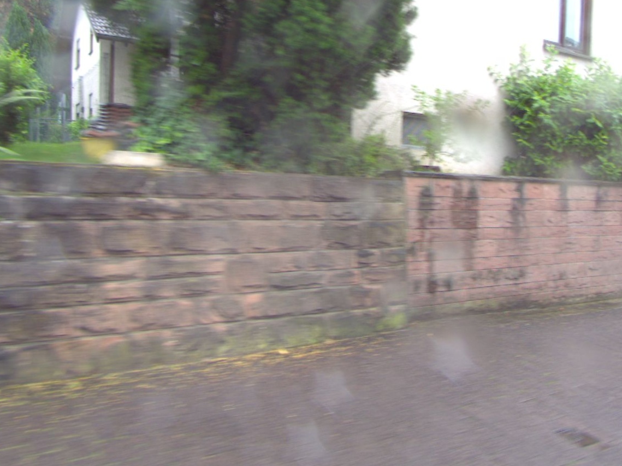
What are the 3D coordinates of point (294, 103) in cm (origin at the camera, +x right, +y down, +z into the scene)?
(-15, -107, 460)

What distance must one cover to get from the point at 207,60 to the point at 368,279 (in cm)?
245

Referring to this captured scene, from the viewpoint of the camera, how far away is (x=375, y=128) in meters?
6.88

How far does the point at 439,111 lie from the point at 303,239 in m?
3.51

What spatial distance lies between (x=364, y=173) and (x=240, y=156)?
1513 millimetres

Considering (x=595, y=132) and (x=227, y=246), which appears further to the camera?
(x=595, y=132)

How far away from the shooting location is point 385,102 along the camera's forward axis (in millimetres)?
6922

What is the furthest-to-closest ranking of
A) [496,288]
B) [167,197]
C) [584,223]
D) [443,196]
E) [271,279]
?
[584,223]
[496,288]
[443,196]
[271,279]
[167,197]

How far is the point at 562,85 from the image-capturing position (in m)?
7.88

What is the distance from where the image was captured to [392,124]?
22.9ft

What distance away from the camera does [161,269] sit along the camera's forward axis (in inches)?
160

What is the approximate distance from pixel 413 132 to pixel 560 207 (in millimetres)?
2043

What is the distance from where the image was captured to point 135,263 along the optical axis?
3.98m

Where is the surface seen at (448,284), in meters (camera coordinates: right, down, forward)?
(1.46, 0.53, 5.93)

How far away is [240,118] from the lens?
5000 mm

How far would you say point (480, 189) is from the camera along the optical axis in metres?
6.12

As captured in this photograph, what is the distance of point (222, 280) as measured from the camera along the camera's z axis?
172 inches

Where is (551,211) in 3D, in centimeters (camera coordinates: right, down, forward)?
(296, -26, 687)

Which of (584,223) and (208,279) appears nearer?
(208,279)

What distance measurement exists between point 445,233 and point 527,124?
9.70ft

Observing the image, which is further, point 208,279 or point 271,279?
point 271,279

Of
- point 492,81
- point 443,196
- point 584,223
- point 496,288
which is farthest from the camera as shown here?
point 492,81

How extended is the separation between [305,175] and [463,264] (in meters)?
2.28
